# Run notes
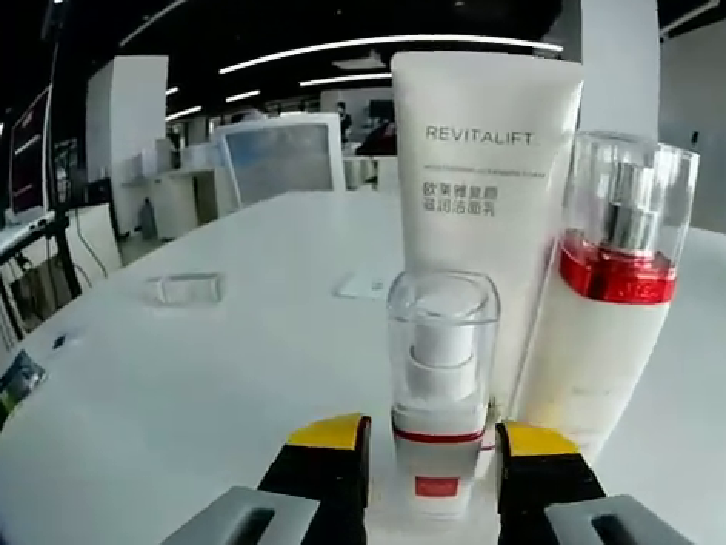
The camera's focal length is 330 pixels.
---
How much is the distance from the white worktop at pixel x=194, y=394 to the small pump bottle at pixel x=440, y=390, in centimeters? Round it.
21 cm
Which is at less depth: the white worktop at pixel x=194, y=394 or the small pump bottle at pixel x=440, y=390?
The small pump bottle
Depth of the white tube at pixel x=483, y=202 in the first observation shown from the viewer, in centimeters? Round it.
9 cm
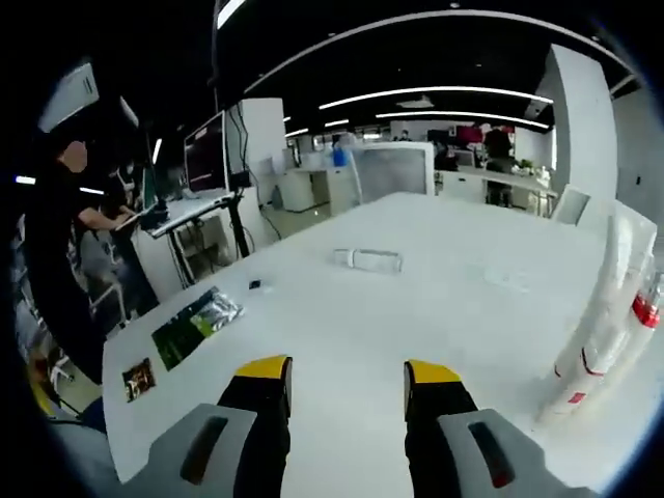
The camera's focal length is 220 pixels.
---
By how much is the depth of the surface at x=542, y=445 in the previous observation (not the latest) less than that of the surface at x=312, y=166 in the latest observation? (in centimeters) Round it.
306 cm
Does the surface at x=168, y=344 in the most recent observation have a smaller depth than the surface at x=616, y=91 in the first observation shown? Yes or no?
Yes
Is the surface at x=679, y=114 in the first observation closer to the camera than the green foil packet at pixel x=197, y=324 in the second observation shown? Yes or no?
No
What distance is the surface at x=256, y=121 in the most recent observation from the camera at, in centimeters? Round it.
350 cm
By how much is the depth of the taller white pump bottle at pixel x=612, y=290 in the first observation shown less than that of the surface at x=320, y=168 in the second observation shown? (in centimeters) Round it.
286 cm
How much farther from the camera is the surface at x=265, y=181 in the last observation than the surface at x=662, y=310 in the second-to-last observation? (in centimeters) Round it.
394 cm
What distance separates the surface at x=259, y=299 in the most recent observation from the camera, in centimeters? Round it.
32 cm
